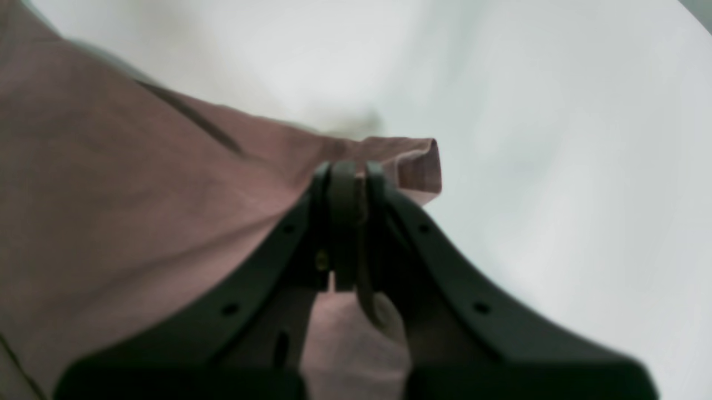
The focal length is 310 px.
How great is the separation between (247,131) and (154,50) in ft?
0.32

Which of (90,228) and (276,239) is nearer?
(276,239)

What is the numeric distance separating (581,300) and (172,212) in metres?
0.32

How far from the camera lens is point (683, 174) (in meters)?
0.26

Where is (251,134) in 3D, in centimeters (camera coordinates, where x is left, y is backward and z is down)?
(7.7, -22.4, -4.9)

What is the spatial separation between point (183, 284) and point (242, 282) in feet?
0.59

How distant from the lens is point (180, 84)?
0.23 meters

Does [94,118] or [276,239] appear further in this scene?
[94,118]

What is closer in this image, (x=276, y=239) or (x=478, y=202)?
(x=276, y=239)

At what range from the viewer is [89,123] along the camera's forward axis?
0.22 metres

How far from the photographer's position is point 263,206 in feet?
0.72

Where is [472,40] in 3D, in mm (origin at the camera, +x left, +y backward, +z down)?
(-96, -252, -133)

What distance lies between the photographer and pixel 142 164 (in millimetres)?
218

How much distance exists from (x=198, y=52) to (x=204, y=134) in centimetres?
6.5

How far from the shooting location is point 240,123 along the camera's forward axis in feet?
0.74

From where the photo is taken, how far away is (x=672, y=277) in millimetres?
249

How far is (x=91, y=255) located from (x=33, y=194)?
2.28 inches

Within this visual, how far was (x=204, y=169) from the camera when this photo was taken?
0.22m

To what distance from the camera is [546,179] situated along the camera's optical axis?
9.87 inches

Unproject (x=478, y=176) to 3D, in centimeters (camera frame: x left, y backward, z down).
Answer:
(-9.8, -24.6, -1.9)

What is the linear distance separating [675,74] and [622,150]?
0.09 m
